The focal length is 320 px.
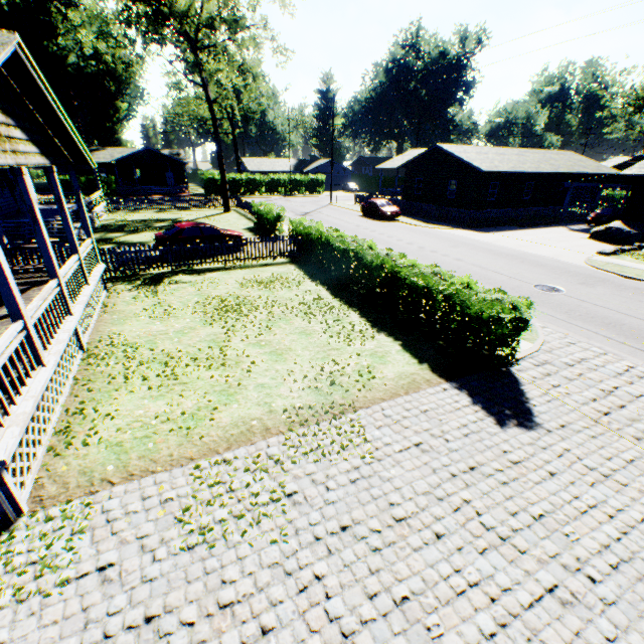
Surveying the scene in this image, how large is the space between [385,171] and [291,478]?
81.9m

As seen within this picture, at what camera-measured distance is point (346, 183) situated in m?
62.4

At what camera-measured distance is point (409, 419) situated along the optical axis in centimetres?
661

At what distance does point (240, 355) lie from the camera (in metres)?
8.67

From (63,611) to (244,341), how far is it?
6344mm

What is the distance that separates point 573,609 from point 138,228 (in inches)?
1129

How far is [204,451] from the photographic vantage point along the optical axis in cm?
578

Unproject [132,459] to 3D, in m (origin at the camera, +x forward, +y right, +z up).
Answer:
(5.59, -3.29, -2.38)

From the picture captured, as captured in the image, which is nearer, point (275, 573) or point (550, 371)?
point (275, 573)

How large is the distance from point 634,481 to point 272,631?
609 cm

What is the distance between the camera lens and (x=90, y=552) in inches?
167

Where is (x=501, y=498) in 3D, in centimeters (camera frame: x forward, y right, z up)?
(505, 282, -277)

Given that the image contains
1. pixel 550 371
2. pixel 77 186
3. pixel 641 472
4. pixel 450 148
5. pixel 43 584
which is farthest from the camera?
pixel 450 148

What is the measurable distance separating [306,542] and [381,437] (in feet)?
7.74

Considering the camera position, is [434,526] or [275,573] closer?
[275,573]

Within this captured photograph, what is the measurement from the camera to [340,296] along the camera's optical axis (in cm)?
1275

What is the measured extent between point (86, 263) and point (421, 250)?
17.1 meters

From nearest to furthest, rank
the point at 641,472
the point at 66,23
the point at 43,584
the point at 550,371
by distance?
the point at 43,584, the point at 641,472, the point at 550,371, the point at 66,23

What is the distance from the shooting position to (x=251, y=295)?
12.6 m

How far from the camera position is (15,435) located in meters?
4.62

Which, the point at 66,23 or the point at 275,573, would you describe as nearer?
the point at 275,573

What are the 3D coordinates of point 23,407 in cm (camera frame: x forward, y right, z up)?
(514, -477, -136)

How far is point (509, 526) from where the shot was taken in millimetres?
4656
